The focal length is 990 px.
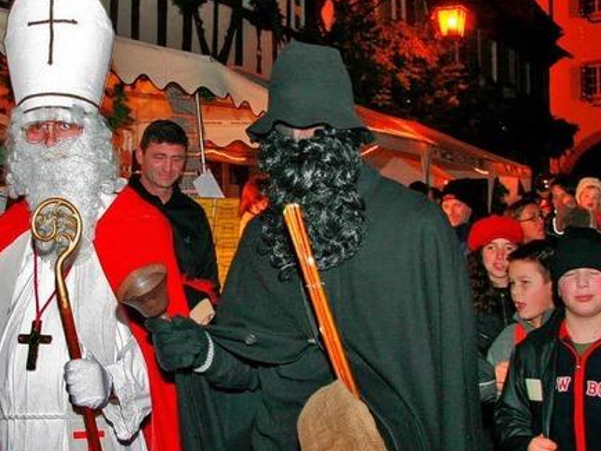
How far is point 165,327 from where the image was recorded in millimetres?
2968

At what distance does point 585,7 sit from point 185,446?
4691cm

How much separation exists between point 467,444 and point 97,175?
169 centimetres

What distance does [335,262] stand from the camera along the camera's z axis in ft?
10.4

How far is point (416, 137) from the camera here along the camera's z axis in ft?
36.6

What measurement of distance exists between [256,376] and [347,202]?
2.38 ft

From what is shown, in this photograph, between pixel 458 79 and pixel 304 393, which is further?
pixel 458 79

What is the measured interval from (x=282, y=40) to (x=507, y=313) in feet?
36.5

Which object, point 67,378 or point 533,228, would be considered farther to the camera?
point 533,228

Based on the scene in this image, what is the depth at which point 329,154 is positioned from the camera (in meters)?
3.22

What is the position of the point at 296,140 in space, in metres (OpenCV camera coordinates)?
(-0.01, -0.28, 3.28)

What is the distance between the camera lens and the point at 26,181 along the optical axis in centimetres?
373

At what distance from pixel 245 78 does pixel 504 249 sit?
3613 millimetres

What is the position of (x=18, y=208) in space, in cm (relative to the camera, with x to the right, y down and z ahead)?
(-111, -7, 395)

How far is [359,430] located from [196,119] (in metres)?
6.13

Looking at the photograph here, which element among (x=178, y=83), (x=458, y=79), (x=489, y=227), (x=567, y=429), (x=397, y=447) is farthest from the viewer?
(x=458, y=79)

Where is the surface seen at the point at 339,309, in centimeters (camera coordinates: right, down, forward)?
(13, 27, 320)

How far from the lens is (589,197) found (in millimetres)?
8251

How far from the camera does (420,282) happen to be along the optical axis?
310cm

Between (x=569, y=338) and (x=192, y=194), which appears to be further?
(x=192, y=194)

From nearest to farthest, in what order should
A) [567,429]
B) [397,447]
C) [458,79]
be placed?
[397,447]
[567,429]
[458,79]

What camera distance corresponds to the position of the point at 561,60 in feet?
153

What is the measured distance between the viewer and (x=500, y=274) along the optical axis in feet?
18.4
